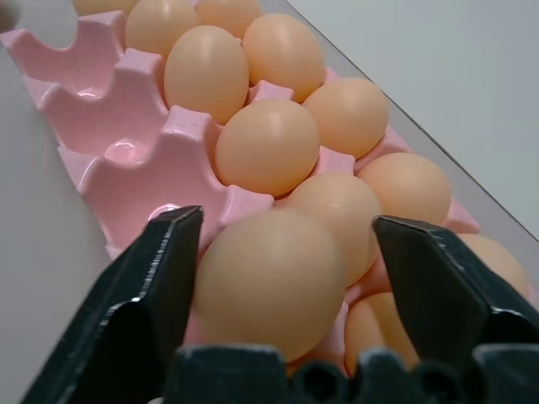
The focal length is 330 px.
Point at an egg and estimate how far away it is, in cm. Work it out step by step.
Position in the image: (283, 50)
Edge pixels: (243, 38), (324, 71)
Apparent size = sqrt((324 - 243)^2 + (71 - 38)^2) = 87 px
Actual size: about 4.5 cm
Distance = focal length * actual size / apparent size = 330 * 4.5 / 87 = 17.1 cm
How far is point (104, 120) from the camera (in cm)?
15.1
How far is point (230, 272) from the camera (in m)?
0.08
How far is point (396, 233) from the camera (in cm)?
9.1
